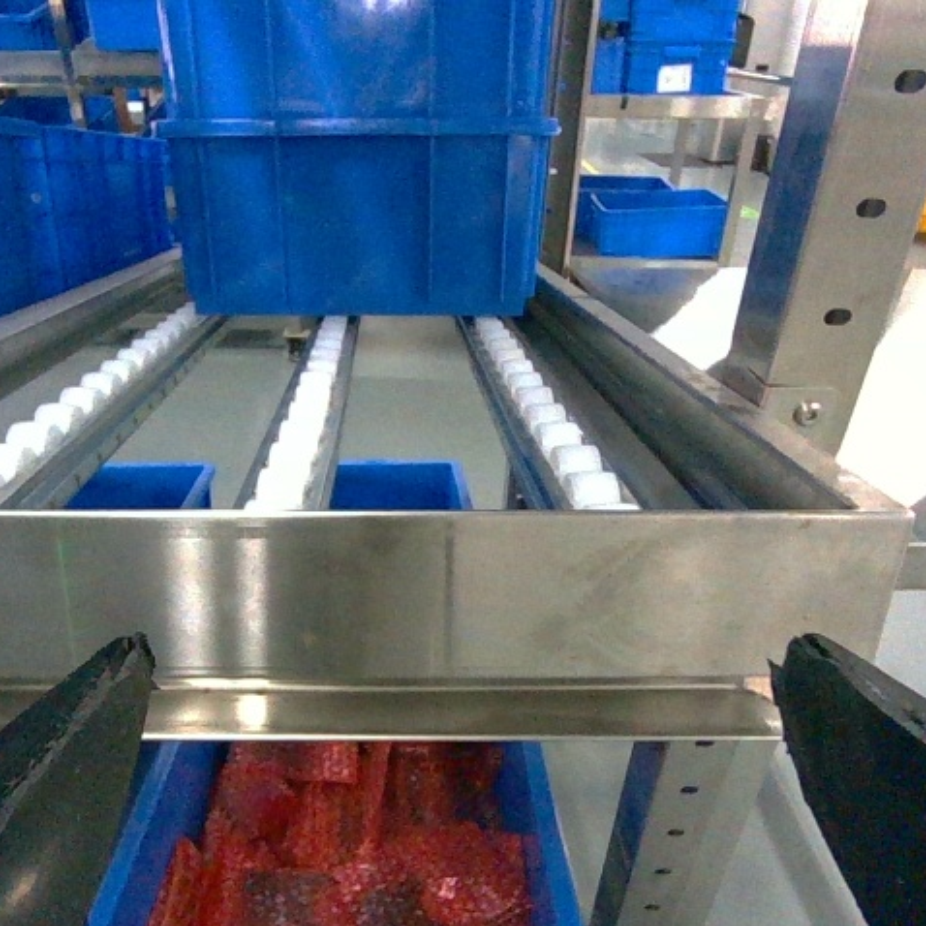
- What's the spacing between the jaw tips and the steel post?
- About 12.9 inches straight-line.
